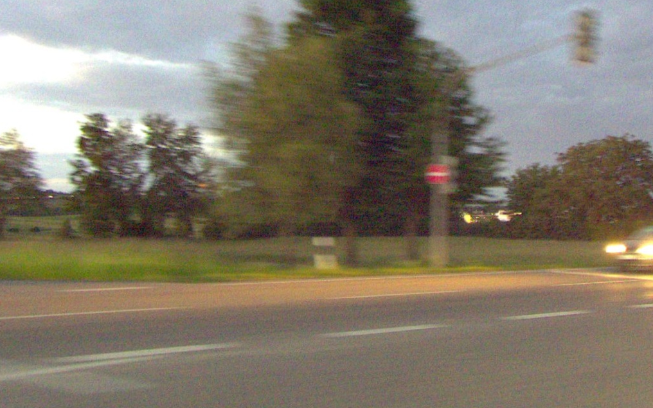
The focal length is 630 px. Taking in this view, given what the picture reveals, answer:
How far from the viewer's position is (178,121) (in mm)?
73724

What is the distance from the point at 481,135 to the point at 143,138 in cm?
5662

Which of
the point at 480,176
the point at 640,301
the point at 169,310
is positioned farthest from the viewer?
the point at 480,176

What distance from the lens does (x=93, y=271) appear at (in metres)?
15.9

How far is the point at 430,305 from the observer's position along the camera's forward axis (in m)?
10.5

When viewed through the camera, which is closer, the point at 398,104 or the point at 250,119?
the point at 250,119

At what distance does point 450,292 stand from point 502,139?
1363 cm

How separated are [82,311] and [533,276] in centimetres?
1126

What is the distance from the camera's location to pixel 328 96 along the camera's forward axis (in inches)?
839

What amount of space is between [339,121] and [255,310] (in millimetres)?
12510

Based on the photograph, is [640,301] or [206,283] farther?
[206,283]

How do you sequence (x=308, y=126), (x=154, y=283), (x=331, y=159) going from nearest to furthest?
1. (x=154, y=283)
2. (x=331, y=159)
3. (x=308, y=126)

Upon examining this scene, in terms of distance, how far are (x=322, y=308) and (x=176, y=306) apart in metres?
2.41

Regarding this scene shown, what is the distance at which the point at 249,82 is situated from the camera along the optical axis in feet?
73.7

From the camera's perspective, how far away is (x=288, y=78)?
2076 cm

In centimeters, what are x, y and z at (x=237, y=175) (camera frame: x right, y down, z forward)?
(-310, -98, 2247)

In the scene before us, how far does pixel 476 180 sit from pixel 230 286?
1344 cm

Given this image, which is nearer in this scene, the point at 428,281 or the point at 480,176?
the point at 428,281

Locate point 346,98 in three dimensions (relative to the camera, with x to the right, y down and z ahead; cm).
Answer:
(80, -404, 2523)

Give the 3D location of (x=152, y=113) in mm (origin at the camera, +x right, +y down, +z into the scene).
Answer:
(-19583, -9879, 72943)

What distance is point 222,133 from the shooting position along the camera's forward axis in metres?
23.3

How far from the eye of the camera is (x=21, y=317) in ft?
29.9

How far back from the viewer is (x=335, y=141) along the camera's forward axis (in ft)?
72.1
